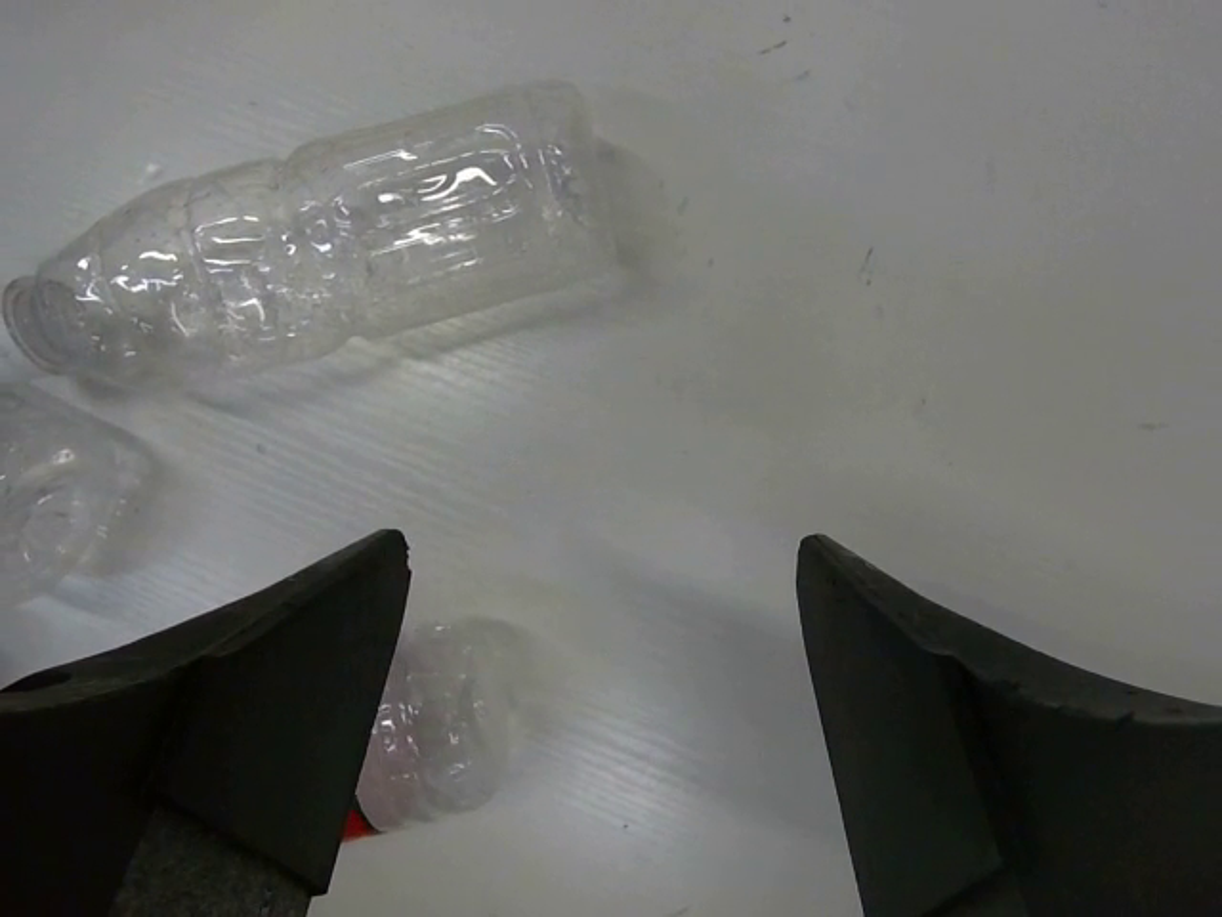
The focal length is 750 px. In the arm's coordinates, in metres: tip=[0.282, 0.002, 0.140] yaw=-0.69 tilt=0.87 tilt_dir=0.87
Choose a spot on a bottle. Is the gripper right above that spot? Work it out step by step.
Bottle: at (325, 277)
Spot straight below the gripper: (610, 504)
Error right in the image ~ -0.102 m
Error up in the image ~ 0.081 m
Image right, in the arm's axes = (cos(yaw), sin(yaw)) = (cos(-0.69), sin(-0.69)) = (0.771, -0.637)
Image up, in the arm's axes = (-sin(yaw), cos(yaw)) = (0.637, 0.771)
Move = error right * image right + error up * image up = -0.102 * (0.771, -0.637) + 0.081 * (0.637, 0.771) = (-0.027, 0.127) m
Goal = tip + move = (0.282, 0.002) + (-0.027, 0.127) = (0.255, 0.129) m
Length of the move = sqrt((-0.027)**2 + 0.127**2) = 0.130 m
Lined up (within 0.02 m)? 0.130 >= 0.02, so no
